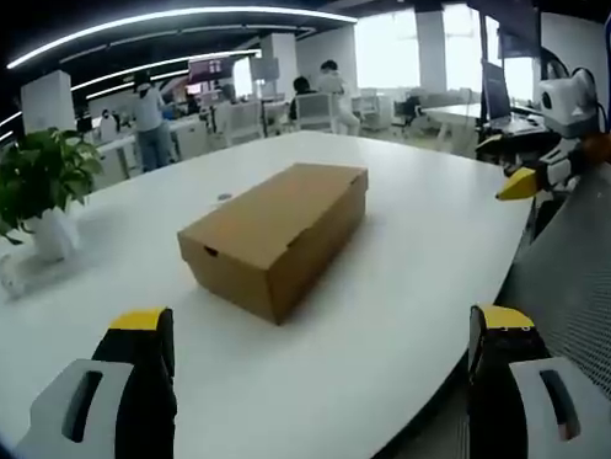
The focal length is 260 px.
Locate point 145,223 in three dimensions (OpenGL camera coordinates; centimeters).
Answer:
(-39.2, 0.4, -55.5)

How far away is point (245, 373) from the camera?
237 millimetres

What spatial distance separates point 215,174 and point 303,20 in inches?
240.13

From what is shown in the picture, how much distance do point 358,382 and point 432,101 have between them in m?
4.938

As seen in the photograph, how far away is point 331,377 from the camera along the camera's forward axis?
22.7 centimetres

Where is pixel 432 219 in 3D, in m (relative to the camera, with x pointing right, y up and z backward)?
(0.237, 0.014, -0.449)

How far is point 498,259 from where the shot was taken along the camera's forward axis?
0.323m

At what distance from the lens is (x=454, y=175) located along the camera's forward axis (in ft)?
2.021

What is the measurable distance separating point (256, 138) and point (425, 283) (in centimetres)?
312.2

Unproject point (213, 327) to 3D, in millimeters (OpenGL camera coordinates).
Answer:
(-113, -123, -293)

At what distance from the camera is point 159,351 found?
0.076 meters

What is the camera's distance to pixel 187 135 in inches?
113.17

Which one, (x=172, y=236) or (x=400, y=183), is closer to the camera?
(x=172, y=236)

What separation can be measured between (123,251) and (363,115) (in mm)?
4747

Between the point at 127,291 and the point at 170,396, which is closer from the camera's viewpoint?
the point at 170,396

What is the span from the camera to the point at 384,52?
4.380 m

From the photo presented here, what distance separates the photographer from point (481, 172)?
2.018ft

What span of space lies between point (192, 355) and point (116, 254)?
33.5 cm

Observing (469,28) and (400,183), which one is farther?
(469,28)

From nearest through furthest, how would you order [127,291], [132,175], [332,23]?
1. [127,291]
2. [132,175]
3. [332,23]

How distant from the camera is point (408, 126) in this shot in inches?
163.13

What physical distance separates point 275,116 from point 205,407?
4.458 meters

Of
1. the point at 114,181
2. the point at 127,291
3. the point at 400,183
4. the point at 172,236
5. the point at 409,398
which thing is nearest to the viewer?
the point at 409,398
